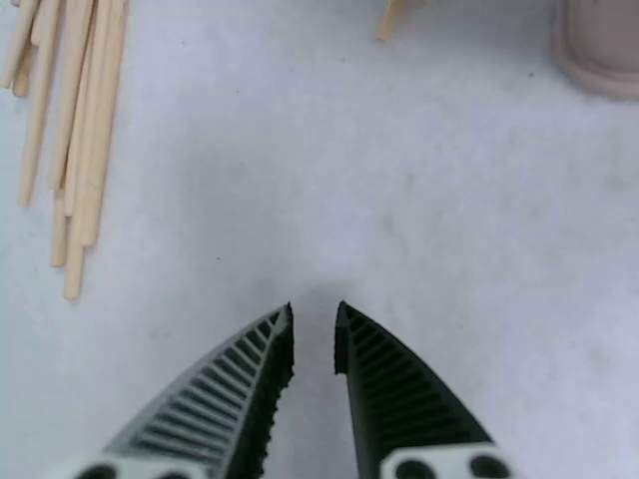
Operator: i need the depth for the point at <250, 184>
No need to be exact. Use a full sentence.
Robot: Along the camera's viewing axis, the point at <250, 184> is 156 mm out.
Operator: i need the depth for the point at <395, 166>
No need to be exact. Use a full sentence.
Robot: Along the camera's viewing axis, the point at <395, 166> is 135 mm out.
Operator: i need the depth for the point at <490, 28>
No need to be exact. Use a full sentence.
Robot: Along the camera's viewing axis, the point at <490, 28> is 124 mm out.
Operator: i need the depth for the point at <53, 182>
No need to be exact. Use a full sentence.
Robot: Along the camera's viewing axis, the point at <53, 182> is 197 mm out.
